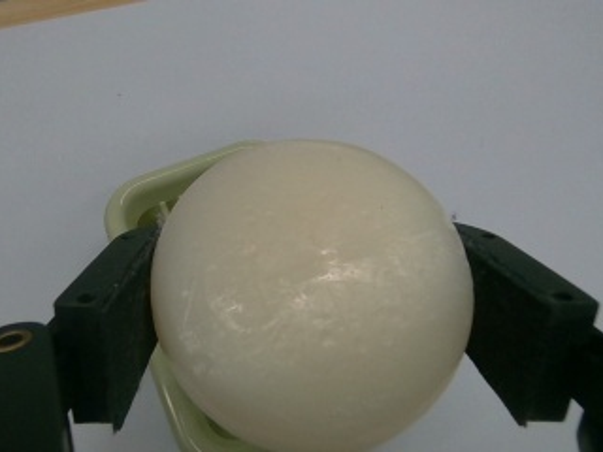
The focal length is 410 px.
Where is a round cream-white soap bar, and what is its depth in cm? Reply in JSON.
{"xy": [313, 292], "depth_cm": 7.1}
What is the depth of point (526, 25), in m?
0.285
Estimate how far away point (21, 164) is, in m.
0.217
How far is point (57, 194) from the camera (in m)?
0.208
